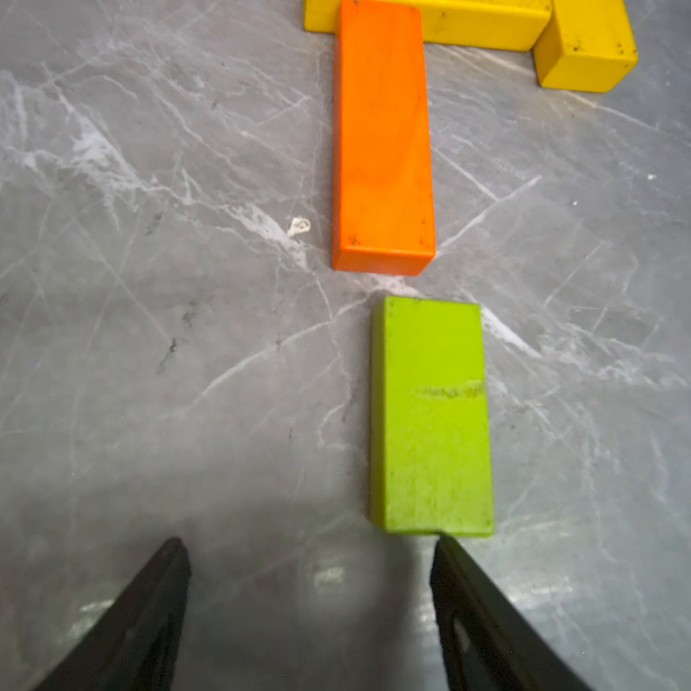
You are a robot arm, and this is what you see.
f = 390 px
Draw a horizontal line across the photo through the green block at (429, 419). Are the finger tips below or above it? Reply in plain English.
In the photo, the finger tips are below the green block at (429, 419).
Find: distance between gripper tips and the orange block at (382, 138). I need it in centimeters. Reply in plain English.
Straight-line range from the fingertips to the orange block at (382, 138): 11.3 centimeters.
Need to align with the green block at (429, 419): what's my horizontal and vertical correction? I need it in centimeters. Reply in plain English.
In the wrist camera view, aligning the jaws with the green block at (429, 419) takes a move of 3.0 centimeters to the right and 2.4 centimeters up.
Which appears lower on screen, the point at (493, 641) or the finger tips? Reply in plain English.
In the photo, the point at (493, 641) appears lower than the finger tips.
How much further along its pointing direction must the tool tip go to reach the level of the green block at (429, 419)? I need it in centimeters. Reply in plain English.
The axial distance from the jaws to the green block at (429, 419) is 1.9 centimeters.
